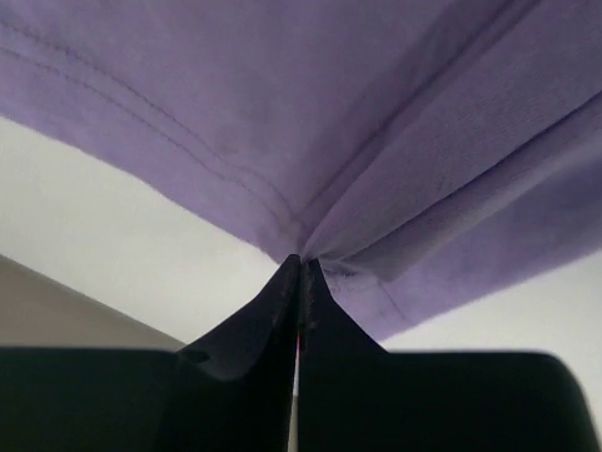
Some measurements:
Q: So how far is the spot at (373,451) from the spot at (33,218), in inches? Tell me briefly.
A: Around 8.2 inches.
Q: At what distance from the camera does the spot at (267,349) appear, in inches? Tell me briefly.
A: I'd estimate 3.1 inches.
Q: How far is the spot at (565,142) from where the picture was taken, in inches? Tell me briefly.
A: I'd say 4.6 inches.
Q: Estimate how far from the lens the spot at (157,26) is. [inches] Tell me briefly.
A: Its depth is about 4.9 inches.
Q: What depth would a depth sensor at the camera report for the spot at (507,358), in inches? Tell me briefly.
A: It's about 1.3 inches away.
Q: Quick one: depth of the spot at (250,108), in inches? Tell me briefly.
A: I'd estimate 5.4 inches.
